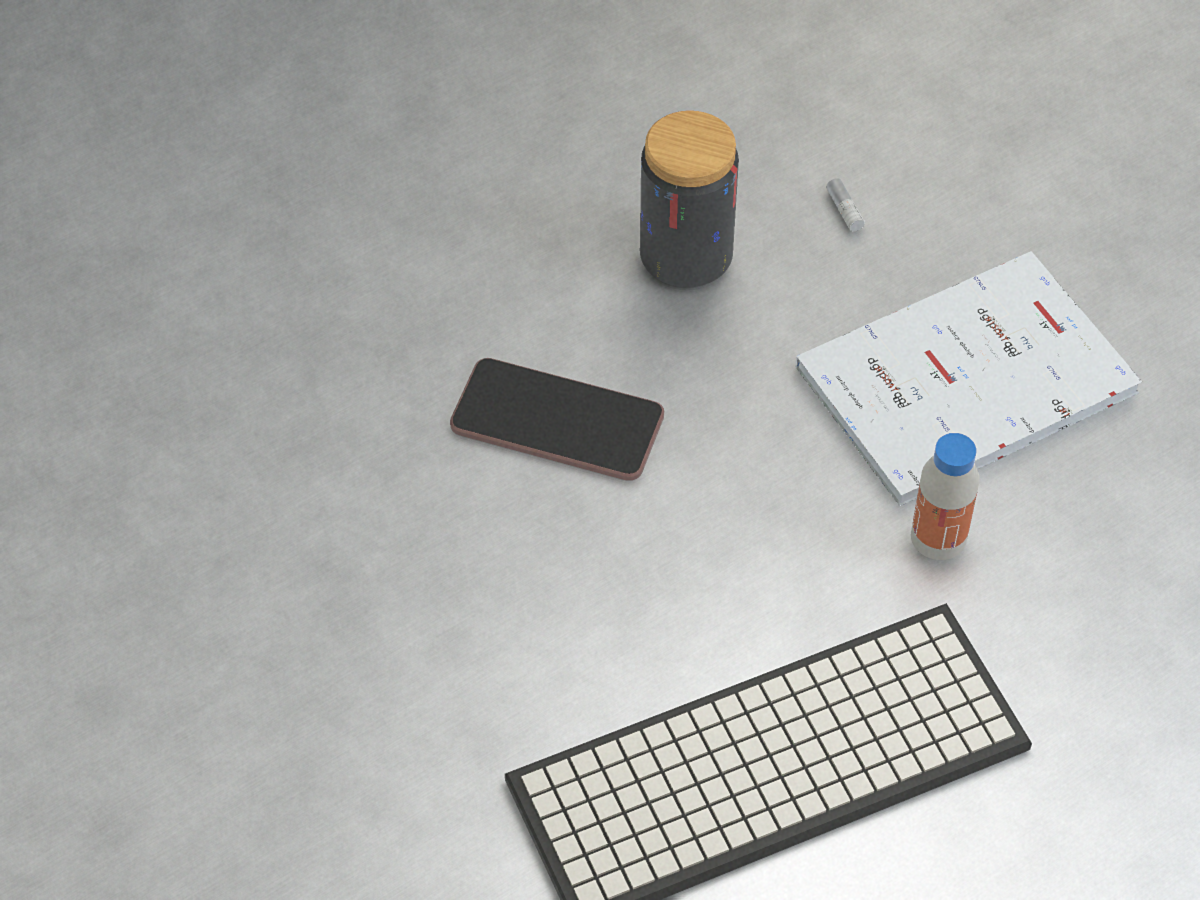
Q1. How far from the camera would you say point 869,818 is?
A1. 1.74 meters

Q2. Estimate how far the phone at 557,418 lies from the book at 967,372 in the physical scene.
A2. 0.33 meters

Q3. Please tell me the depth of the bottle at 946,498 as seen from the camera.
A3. 1.81 meters

